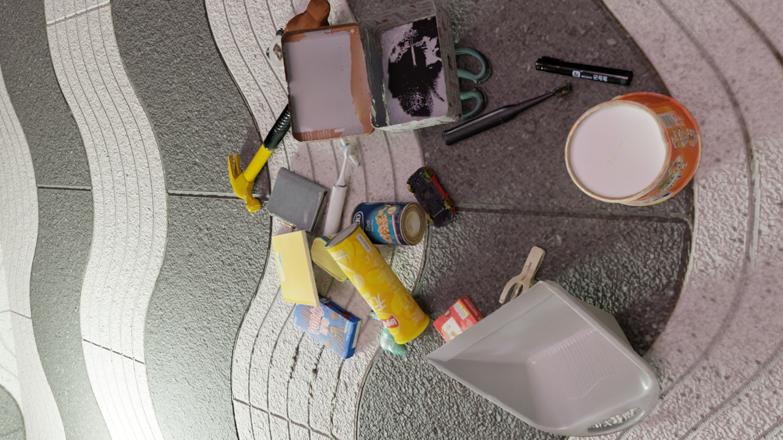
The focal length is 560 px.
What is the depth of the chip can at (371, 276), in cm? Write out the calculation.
Opposite edges: (338, 232), (417, 337)
Physical size across the line of sight ≈ 22.3 cm
Size in the image = √((417 - 338)² + (337 - 232)²) = 131 px
Distance = focal length · physical size / size in the image = 560 · 22.3 / 131 = 95.3 cm
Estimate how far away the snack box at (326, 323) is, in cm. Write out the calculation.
Opposite edges: (295, 305), (355, 346)
Physical size across the line of sight ≈ 14.7 cm
Size in the image = √((355 - 295)² + (346 - 305)²) = 73 px
Distance = focal length · physical size / size in the image = 560 · 14.7 / 73 = 112.8 cm
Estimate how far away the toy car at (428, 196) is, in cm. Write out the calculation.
Opposite edges: (414, 171), (449, 223)
Physical size across the line of sight ≈ 10.4 cm
Size in the image = √((449 - 414)² + (223 - 171)²) = 63 px
Distance = focal length · physical size / size in the image = 560 · 10.4 / 63 = 92.4 cm
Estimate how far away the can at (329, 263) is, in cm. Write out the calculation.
Opposite edges: (325, 235), (339, 281)
Physical size across the line of sight ≈ 8.8 cm
Size in the image = √((339 - 325)² + (281 - 235)²) = 48 px
Distance = focal length · physical size / size in the image = 560 · 8.8 / 48 = 102.7 cm
